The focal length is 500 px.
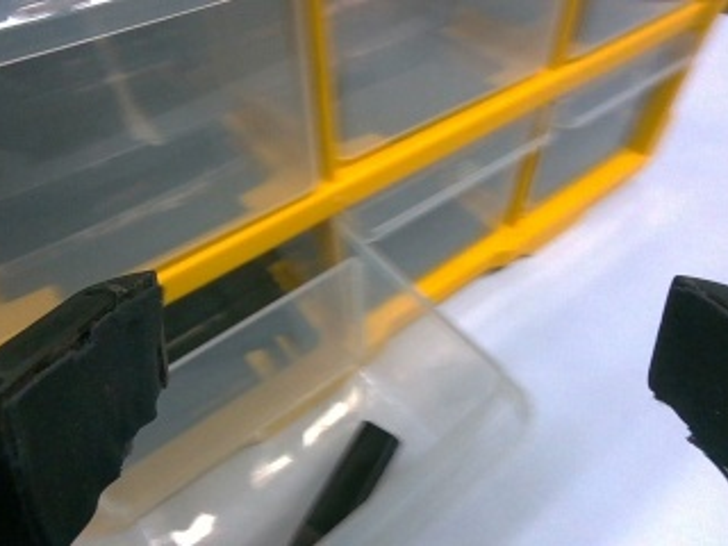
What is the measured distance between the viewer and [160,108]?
4.67 inches

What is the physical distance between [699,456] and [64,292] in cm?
26.5

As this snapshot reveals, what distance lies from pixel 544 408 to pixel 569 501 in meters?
0.043

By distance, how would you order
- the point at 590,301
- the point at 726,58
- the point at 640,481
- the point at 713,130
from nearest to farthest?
the point at 640,481, the point at 590,301, the point at 713,130, the point at 726,58

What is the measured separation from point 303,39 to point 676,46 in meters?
0.236

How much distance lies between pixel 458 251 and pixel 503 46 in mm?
110

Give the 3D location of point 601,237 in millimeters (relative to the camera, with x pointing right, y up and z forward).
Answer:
(152, 23, 315)

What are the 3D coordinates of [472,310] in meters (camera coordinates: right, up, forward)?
(0.061, -0.021, 0.280)

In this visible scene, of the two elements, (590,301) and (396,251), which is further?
(590,301)

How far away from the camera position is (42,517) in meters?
0.058

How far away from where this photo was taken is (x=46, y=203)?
0.379 ft

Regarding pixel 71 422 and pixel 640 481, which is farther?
pixel 640 481

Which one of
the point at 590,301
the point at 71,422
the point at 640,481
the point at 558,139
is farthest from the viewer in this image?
the point at 590,301

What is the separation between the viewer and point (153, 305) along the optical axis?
82 millimetres

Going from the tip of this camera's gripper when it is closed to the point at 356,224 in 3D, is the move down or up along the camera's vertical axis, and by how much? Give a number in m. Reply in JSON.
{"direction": "up", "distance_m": 0.026}

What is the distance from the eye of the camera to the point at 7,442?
5.4cm

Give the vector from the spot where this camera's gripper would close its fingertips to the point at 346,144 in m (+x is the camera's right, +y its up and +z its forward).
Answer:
(-0.015, 0.051, 0.054)

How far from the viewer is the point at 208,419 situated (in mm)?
198

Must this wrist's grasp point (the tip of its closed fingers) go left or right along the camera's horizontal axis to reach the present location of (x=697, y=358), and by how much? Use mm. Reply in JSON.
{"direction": "right", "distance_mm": 45}

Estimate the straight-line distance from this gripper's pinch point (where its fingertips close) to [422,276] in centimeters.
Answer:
14.8

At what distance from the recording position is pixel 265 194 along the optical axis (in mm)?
155

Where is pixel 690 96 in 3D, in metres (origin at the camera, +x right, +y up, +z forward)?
(0.280, 0.152, 0.422)

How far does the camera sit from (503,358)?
0.851 feet

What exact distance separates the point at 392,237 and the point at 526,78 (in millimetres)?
88

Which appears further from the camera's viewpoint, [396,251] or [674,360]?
[396,251]

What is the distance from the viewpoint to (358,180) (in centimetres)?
17.4

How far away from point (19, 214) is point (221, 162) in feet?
0.166
